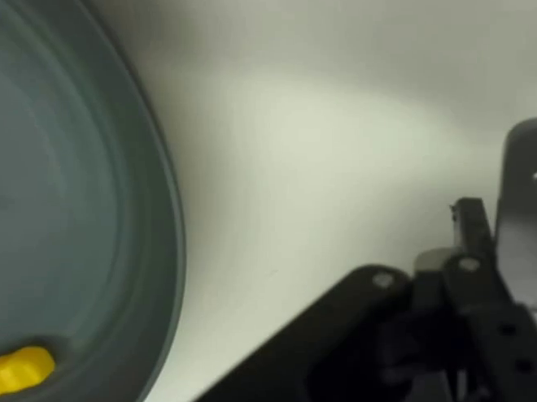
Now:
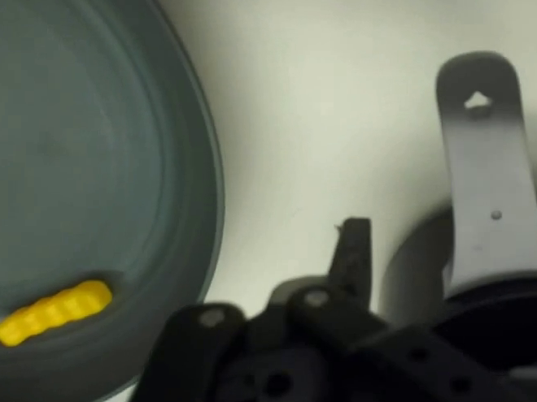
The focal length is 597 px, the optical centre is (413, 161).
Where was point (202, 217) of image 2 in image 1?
[160, 282]
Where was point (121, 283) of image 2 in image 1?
[66, 350]
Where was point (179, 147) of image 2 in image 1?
[138, 202]
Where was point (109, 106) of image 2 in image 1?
[61, 154]
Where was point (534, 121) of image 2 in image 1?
hidden
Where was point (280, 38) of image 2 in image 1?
[258, 86]
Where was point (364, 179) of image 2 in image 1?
[344, 241]
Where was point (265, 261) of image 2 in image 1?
[231, 328]
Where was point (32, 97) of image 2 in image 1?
out of view
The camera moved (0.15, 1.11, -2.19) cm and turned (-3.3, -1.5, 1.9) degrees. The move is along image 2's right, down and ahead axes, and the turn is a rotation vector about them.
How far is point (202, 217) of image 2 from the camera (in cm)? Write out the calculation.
Same point in image 1: (160, 282)
Lens distortion: small
Corrected for the turn = (160, 282) rotated by (3.3, 1.5, -1.9) degrees = (184, 253)
Parallax in y = 253 - 217 = 36 px
Pixels from centre = 253 - 161 = 92 px
Depth = (focal length · move down - pixels from centre · move ahead) / parallax = (597 · 1.11 - 92 · (-2.19)) / 36 = (662.67 - (-201.48)) / 36 = 864.15 / 36 = 24.0 cm
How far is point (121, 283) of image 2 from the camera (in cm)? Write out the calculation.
Same point in image 1: (66, 350)
Lens distortion: small
Corrected for the turn = (66, 350) rotated by (3.3, 1.5, -1.9) degrees = (98, 321)
Parallax in y = 321 - 283 = 38 px
Pixels from centre = 321 - 161 = 160 px
Depth = (focal length · move down - pixels from centre · move ahead) / parallax = (597 · 1.11 - 160 · (-2.19)) / 38 = (662.67 - (-350.4)) / 38 = 1013.07 / 38 = 26.7 cm
